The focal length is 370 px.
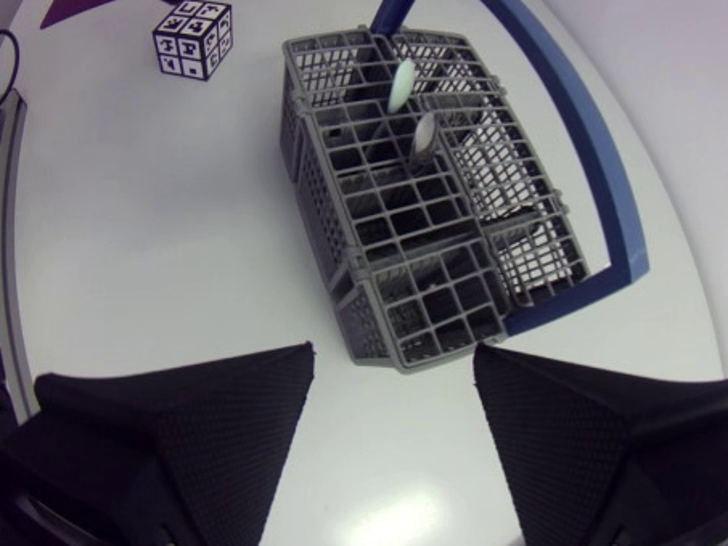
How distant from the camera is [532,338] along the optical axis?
0.324 m

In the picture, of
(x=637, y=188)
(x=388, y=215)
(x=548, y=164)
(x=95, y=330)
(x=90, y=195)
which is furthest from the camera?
(x=637, y=188)

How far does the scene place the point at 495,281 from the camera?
190 mm

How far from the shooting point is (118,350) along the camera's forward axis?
0.241 metres

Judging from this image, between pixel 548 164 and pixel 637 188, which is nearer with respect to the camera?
pixel 548 164

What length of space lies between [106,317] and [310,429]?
0.620 feet

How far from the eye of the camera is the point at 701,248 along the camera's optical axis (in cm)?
42.6

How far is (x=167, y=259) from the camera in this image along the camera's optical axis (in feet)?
0.880

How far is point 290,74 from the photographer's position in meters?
0.204

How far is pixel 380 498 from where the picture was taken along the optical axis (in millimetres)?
258

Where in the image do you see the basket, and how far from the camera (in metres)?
(429, 212), 0.199 metres

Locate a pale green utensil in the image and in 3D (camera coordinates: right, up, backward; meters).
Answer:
(400,81), at (0.018, 0.104, -0.178)

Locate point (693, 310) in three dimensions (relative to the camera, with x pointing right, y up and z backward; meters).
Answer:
(0.524, -0.069, -0.407)

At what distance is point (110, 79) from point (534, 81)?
548 millimetres

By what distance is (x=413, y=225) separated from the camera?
0.195m

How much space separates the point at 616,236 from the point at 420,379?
8.39 inches

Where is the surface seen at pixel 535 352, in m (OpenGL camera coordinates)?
(0.165, -0.079, -0.321)

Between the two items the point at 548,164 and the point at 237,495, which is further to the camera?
the point at 548,164

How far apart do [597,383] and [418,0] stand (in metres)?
0.551
